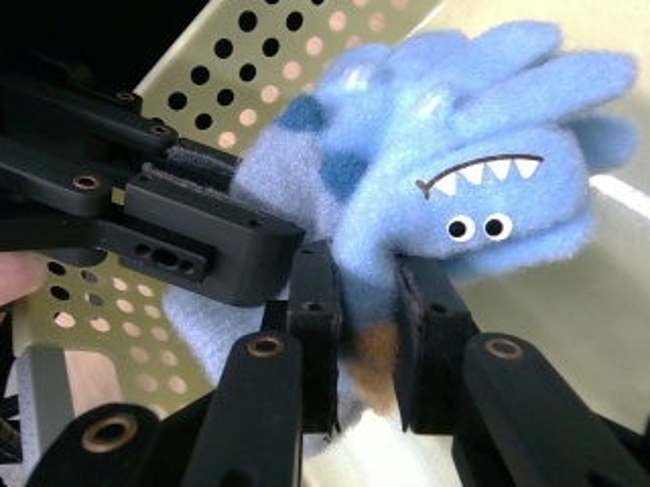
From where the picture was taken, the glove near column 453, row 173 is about 8.1 cm away.
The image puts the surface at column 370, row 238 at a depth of 8.4 cm.
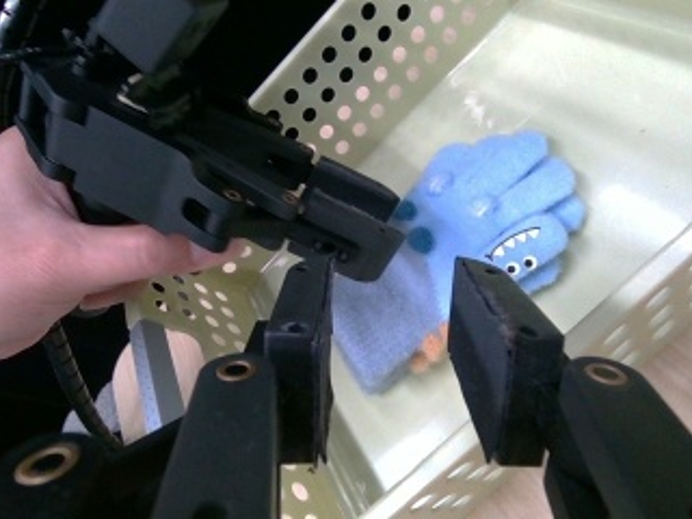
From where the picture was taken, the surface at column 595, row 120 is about 22.2 cm away.
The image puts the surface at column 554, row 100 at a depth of 24.0 cm.
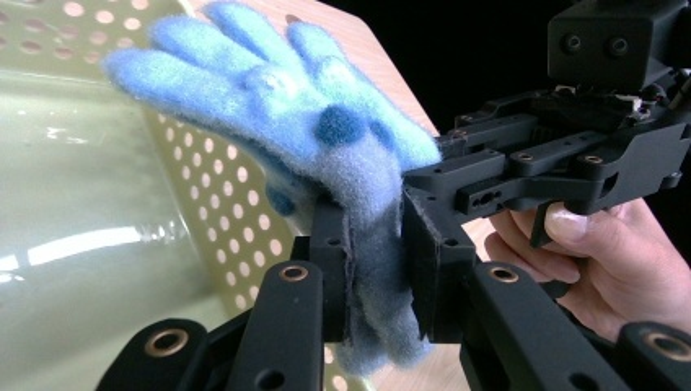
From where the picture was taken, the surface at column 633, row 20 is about 14.1 cm away.
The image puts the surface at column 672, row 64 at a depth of 14.4 cm.
